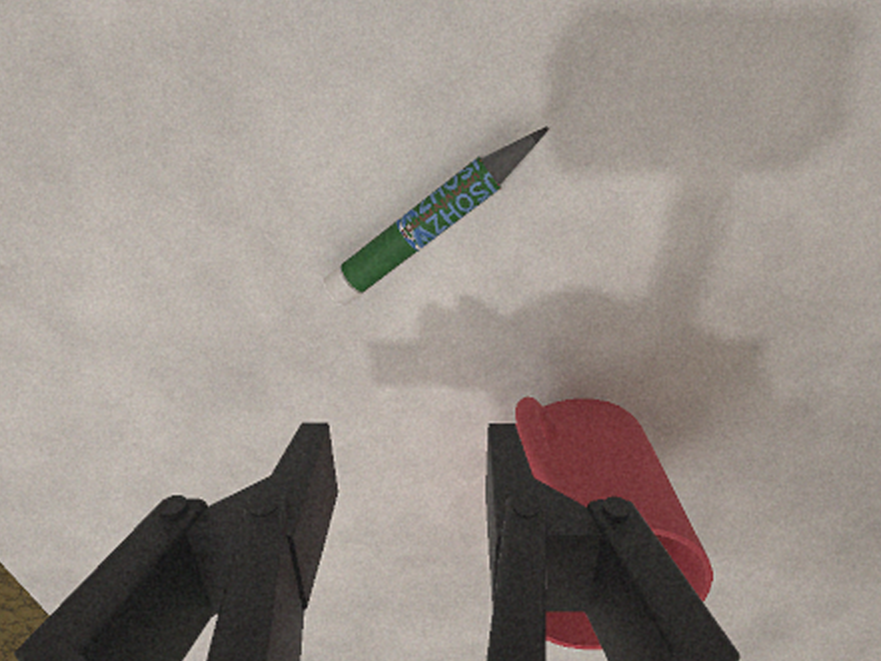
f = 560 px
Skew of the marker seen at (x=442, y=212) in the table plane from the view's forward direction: 54 degrees
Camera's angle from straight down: 29 degrees
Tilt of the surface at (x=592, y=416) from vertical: 0 degrees
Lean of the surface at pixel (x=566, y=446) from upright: 0 degrees
